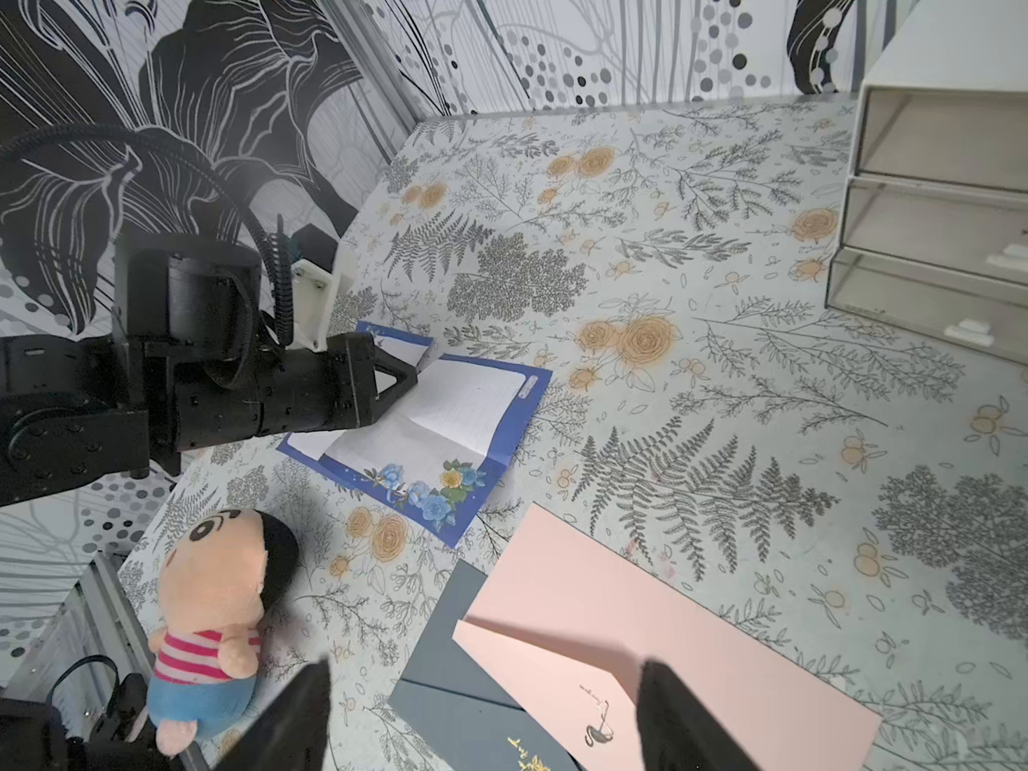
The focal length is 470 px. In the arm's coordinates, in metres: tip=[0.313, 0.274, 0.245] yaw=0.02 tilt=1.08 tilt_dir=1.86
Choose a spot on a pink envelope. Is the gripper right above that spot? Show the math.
Pink envelope: at (567, 623)
Going straight down, the gripper lands at: (667, 720)
Offset right in the image ≈ -0.054 m
Offset up in the image ≈ 0.053 m
Image right, in the arm's axes = (cos(yaw), sin(yaw)) = (cos(0.02), sin(0.02)) = (1.000, 0.020)
Image up, in the arm's axes = (-sin(yaw), cos(yaw)) = (-0.020, 1.000)
Move = offset right × image right + offset up × image up = -0.054 × (1.000, 0.020) + 0.053 × (-0.020, 1.000) = (-0.055, 0.052) m
New position = tip + move = (0.313, 0.274) + (-0.055, 0.052) = (0.258, 0.326) m
Distance to move = √((-0.055)² + 0.052²) = 0.076 m
Lined up (within 0.02 m)? 0.076 ≥ 0.02, so no
